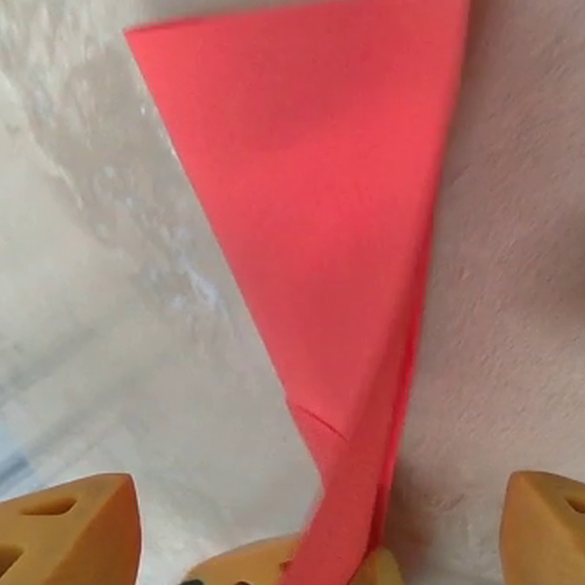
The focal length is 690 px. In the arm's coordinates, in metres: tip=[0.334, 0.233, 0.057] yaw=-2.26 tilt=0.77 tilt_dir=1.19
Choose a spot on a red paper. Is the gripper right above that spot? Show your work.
Red paper: pixel (308, 112)
Spot straight below the gripper: (500, 330)
Error right in the picture ≈ -0.040 m
Error up in the picture ≈ 0.029 m
Picture right, in the arm's axes = (cos(yaw), sin(yaw)) = (cos(-2.26), sin(-2.26)) = (-0.636, -0.772)
Picture up, in the arm's axes = (-sin(yaw), cos(yaw)) = (0.772, -0.636)
Move = error right × picture right + error up × picture up = -0.040 × (-0.636, -0.772) + 0.029 × (0.772, -0.636) = (0.048, 0.012) m
New position = tip + move = (0.334, 0.233) + (0.048, 0.012) = (0.382, 0.245) m
Distance to move = √(0.048² + 0.012²) = 0.049 m
Lined up (within 0.02 m)? 0.049 ≥ 0.02, so no
